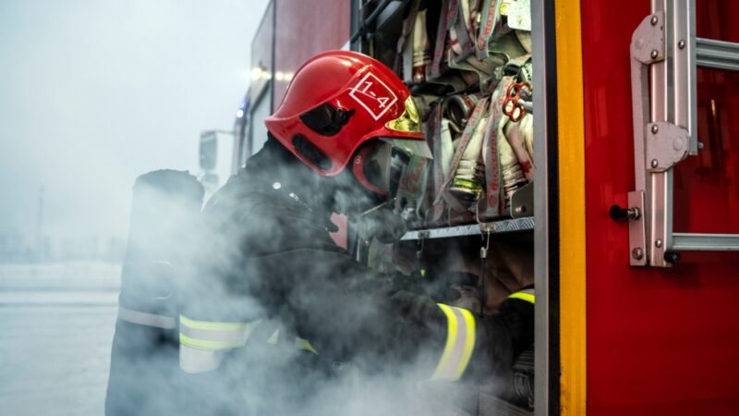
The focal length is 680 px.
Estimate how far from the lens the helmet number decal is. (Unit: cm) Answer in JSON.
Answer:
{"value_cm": 130.2}
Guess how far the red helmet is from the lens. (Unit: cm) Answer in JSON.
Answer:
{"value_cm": 127.5}
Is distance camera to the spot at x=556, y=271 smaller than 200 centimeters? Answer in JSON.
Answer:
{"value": true}
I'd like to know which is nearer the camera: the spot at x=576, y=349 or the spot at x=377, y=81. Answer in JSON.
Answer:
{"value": "spot at x=576, y=349"}
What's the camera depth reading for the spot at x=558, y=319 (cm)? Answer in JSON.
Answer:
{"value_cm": 92.6}
